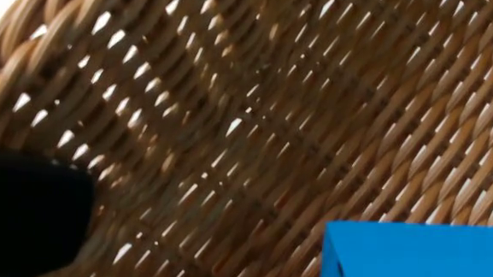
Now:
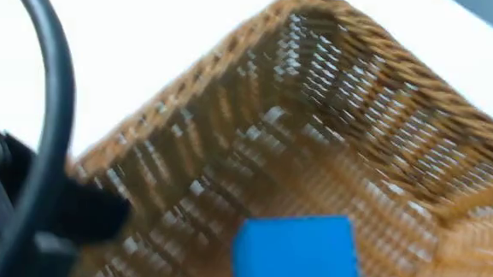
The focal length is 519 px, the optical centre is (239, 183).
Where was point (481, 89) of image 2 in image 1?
out of view
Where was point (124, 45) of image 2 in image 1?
out of view
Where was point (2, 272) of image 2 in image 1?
moved
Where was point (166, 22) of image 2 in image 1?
out of view
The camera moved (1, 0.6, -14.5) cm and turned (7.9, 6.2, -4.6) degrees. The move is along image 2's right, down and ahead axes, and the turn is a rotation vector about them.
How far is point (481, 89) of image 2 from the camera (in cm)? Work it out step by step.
In image 1: out of view, so can't triangulate
Depth by eye ≈ 45.9 cm
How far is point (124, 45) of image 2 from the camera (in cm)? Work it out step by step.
In image 1: out of view, so can't triangulate
Depth by eye ≈ 46.0 cm
